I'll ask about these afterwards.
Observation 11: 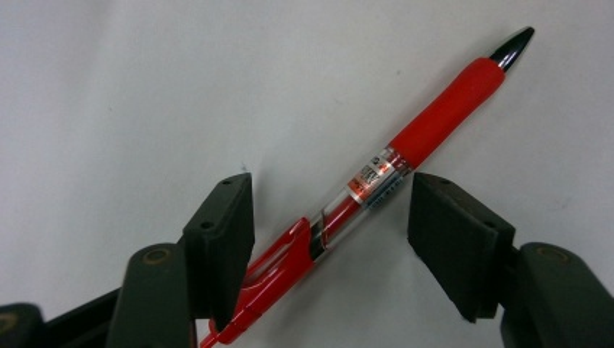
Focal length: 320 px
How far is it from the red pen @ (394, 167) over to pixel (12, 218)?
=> 14.9 centimetres
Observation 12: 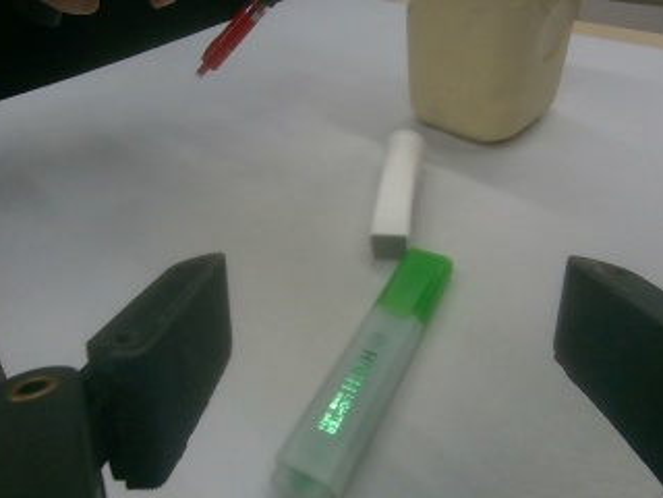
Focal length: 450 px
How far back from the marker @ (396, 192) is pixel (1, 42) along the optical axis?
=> 23.3 centimetres
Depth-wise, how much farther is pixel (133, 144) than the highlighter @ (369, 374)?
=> 18.8 centimetres
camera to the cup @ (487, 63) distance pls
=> 25.6 centimetres
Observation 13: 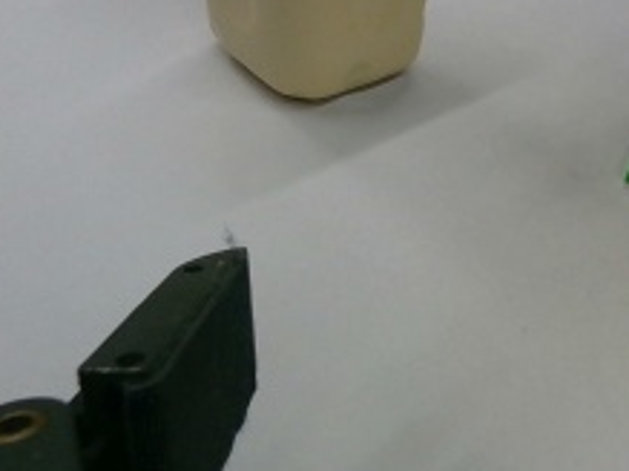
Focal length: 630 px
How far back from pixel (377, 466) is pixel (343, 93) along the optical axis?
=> 13.0 centimetres
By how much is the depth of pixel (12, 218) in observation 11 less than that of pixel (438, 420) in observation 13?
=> 5.4 centimetres
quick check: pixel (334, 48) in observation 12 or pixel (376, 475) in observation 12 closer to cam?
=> pixel (376, 475) in observation 12
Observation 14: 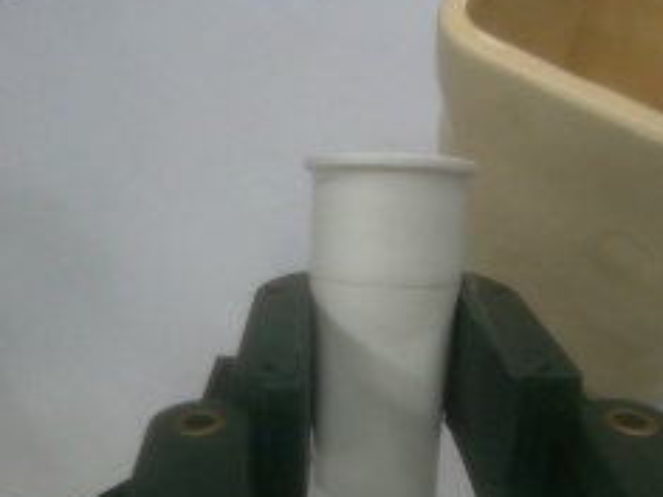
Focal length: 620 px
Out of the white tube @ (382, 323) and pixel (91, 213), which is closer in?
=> the white tube @ (382, 323)
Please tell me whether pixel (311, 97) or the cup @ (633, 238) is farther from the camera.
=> pixel (311, 97)
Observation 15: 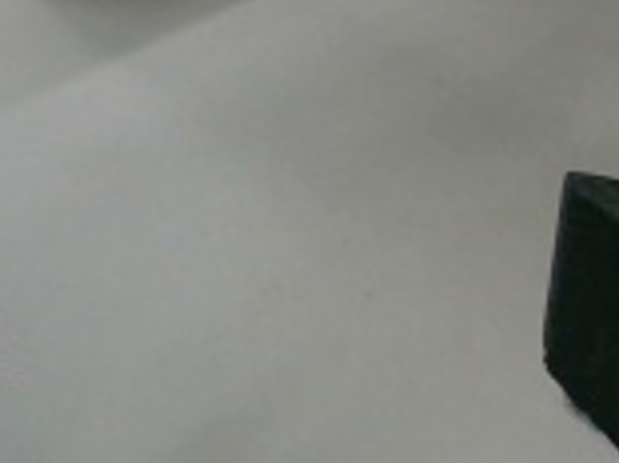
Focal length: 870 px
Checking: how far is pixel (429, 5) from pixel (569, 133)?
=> 7.0 centimetres
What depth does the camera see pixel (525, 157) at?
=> 26.5 centimetres
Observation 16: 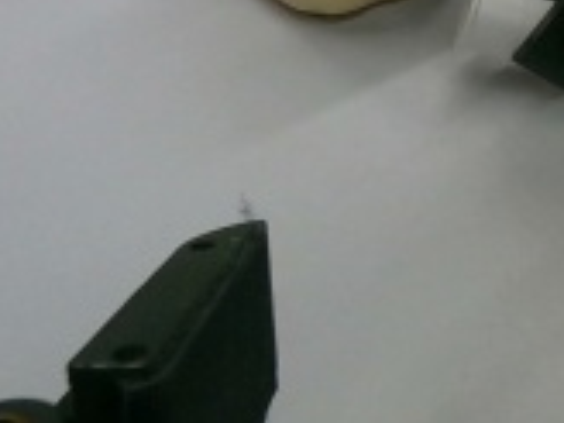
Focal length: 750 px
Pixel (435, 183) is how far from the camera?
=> 23.0 centimetres
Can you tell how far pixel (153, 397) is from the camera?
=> 7.0 centimetres
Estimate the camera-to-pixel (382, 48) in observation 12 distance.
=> 44.3 centimetres
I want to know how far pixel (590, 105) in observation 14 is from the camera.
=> 11.1 centimetres
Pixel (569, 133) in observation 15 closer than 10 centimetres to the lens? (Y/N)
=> N
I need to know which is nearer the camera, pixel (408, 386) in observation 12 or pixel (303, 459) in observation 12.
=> pixel (303, 459) in observation 12
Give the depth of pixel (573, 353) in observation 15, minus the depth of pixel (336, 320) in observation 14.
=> 2.1 centimetres
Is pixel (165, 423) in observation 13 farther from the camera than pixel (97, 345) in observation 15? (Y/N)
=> N
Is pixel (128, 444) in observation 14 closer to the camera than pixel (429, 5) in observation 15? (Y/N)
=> Y
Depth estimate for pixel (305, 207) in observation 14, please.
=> 25.6 centimetres
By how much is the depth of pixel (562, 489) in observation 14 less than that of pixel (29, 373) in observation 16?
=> 12.6 centimetres
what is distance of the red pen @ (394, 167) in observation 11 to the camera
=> 9.9 centimetres
